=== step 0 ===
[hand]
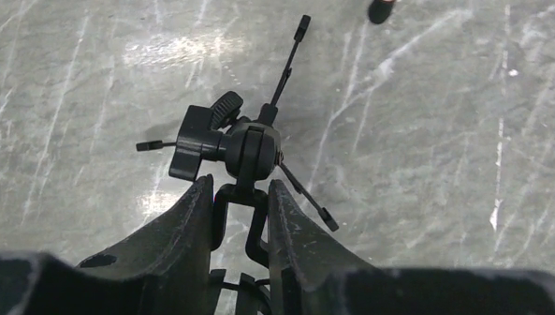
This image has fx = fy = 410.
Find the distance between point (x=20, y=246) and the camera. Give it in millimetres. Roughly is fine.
366
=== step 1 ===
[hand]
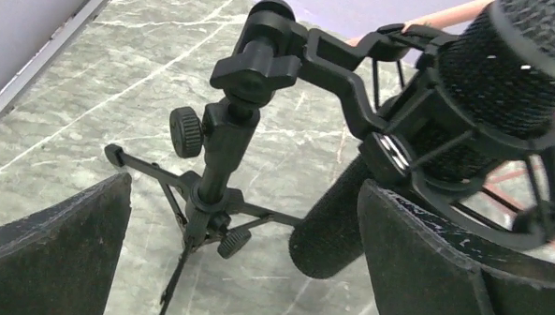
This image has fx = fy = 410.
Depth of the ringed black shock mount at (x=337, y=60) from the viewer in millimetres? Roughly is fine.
152
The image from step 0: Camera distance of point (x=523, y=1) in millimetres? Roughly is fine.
364
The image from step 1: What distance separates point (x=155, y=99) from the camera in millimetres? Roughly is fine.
368
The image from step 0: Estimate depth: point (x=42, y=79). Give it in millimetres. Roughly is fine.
338
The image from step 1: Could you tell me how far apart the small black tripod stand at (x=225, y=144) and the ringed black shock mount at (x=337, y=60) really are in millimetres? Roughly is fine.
65
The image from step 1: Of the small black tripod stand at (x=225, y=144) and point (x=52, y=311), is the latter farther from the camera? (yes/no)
no
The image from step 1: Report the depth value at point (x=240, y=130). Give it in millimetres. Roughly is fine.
177
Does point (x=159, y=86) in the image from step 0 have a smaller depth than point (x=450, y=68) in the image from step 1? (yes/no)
no
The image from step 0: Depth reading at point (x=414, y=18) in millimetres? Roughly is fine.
358
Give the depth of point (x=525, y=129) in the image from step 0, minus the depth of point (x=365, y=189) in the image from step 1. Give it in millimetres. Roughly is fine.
247
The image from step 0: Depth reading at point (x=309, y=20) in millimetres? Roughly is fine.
346
